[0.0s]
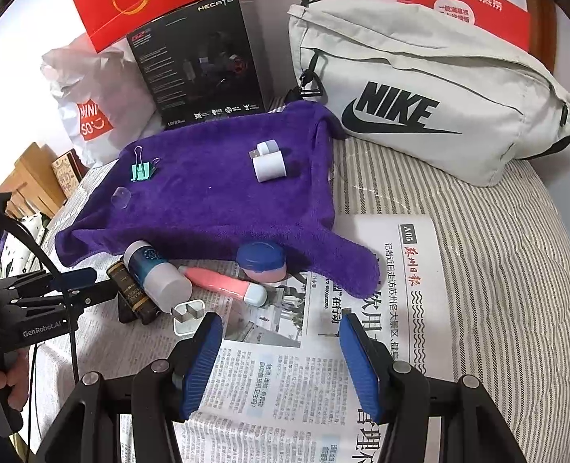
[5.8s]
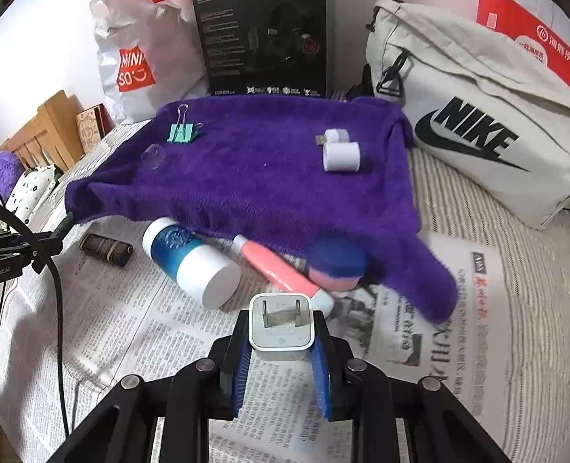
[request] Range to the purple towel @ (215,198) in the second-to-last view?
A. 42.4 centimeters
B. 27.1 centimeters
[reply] B. 27.1 centimeters
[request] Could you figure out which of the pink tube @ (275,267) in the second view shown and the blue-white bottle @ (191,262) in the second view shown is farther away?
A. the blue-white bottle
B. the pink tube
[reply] B. the pink tube
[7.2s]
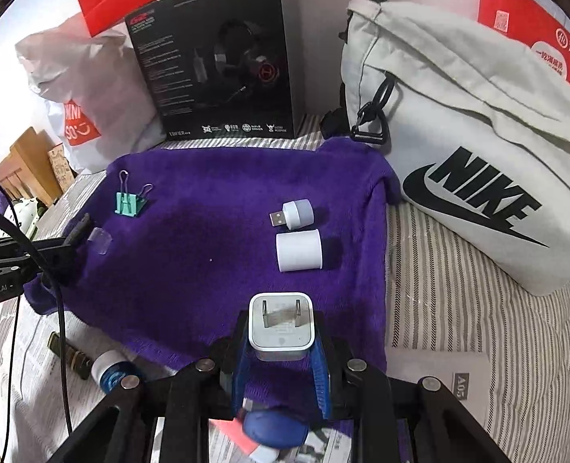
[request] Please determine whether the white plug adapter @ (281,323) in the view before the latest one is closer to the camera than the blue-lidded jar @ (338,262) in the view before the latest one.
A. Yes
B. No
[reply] A. Yes
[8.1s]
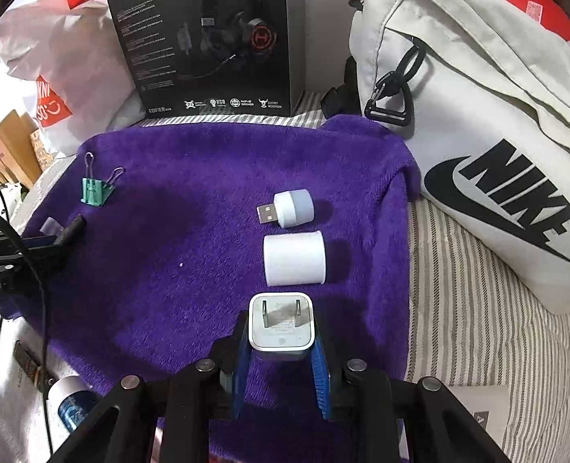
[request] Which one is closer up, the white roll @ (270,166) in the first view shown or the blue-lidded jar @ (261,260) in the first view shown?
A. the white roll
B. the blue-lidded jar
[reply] B. the blue-lidded jar
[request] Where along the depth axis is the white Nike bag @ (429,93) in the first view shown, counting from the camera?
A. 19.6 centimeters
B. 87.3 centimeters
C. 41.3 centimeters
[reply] A. 19.6 centimeters
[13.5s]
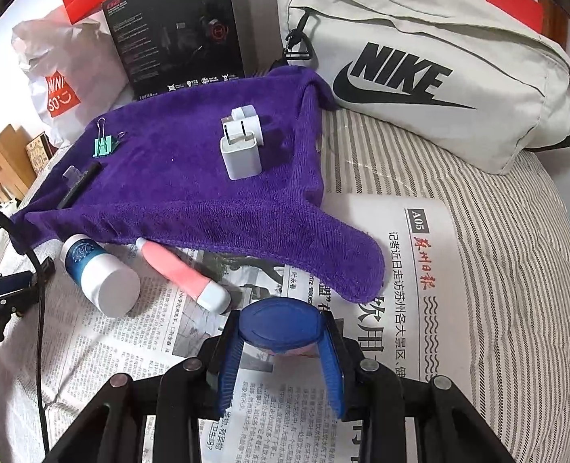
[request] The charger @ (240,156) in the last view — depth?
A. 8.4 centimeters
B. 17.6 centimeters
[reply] B. 17.6 centimeters
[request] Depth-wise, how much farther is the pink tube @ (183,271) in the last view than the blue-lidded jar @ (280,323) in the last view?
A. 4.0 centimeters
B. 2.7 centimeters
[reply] A. 4.0 centimeters
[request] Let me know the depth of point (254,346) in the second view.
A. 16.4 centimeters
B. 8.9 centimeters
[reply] B. 8.9 centimeters
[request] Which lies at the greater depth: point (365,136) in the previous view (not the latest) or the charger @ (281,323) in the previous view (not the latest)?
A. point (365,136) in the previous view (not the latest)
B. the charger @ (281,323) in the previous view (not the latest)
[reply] A. point (365,136) in the previous view (not the latest)
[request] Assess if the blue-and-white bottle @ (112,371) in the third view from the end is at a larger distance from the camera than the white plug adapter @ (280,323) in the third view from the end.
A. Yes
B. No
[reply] A. Yes
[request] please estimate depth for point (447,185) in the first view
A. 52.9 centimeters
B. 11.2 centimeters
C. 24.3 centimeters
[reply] C. 24.3 centimeters
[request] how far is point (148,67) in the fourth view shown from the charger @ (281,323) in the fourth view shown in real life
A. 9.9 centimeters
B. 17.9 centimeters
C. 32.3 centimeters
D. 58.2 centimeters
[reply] C. 32.3 centimeters
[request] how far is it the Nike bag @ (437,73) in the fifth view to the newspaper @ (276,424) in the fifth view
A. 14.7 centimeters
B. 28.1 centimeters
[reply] B. 28.1 centimeters
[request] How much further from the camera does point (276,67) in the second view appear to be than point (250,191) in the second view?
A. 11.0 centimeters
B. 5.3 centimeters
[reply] A. 11.0 centimeters
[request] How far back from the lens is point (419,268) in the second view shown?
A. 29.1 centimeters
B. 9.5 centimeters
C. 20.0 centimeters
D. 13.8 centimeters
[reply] D. 13.8 centimeters
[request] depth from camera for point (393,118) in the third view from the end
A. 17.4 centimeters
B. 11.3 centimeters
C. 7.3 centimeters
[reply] A. 17.4 centimeters
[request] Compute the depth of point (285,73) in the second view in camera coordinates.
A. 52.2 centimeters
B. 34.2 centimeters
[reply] B. 34.2 centimeters
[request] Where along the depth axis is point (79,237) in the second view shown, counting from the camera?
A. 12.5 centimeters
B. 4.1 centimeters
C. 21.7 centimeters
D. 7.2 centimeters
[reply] C. 21.7 centimeters
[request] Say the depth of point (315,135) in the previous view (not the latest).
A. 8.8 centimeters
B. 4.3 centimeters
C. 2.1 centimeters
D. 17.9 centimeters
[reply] D. 17.9 centimeters
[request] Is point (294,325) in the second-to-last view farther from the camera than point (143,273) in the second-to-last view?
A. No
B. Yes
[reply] A. No
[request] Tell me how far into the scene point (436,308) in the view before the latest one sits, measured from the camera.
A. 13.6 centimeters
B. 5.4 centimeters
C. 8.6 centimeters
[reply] A. 13.6 centimeters
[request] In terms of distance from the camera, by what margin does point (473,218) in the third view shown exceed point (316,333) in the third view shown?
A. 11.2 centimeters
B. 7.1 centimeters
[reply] B. 7.1 centimeters
